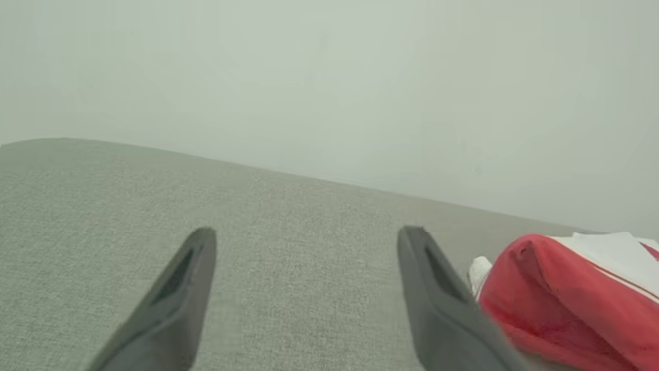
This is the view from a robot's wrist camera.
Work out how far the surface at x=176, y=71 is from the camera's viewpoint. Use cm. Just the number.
65.7
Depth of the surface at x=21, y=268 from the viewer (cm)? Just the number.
27.5
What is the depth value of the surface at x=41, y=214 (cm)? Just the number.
33.7
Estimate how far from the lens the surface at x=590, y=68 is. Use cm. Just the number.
66.0
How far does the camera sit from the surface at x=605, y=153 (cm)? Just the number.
70.1
